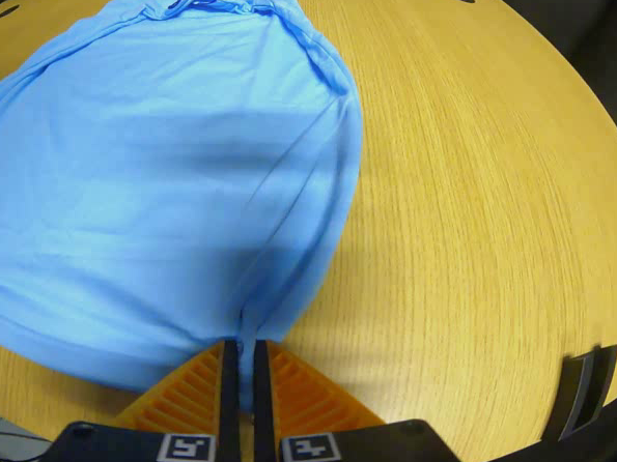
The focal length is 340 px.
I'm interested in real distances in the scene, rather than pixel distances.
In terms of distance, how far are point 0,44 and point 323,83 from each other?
472mm

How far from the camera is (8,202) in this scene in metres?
0.15

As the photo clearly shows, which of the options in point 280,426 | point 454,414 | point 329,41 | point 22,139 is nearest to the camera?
point 280,426

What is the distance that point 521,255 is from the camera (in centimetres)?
18.3

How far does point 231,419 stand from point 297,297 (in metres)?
0.08

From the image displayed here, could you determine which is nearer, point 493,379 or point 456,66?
point 493,379

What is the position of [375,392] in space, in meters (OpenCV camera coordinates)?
(0.037, 0.090, 0.144)

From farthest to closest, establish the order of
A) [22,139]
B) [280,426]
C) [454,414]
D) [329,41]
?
[329,41] > [22,139] > [454,414] > [280,426]

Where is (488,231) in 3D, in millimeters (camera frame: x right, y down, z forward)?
(115, 3, 187)

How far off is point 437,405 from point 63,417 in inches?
7.65

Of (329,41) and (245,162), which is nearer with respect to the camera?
(245,162)

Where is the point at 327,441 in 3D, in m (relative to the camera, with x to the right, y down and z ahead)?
(0.009, 0.063, 0.071)

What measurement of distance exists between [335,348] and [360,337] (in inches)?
0.54

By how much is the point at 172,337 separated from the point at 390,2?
1.478 feet

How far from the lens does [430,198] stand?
19.2cm

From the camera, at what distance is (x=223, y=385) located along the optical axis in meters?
0.10

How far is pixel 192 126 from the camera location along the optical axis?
0.19m

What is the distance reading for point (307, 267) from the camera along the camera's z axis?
0.536ft

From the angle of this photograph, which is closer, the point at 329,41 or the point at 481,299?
the point at 481,299

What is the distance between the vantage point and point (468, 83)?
249mm

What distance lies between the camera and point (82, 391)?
4.76 inches

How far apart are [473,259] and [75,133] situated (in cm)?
27.4

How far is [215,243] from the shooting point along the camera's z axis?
0.16 meters
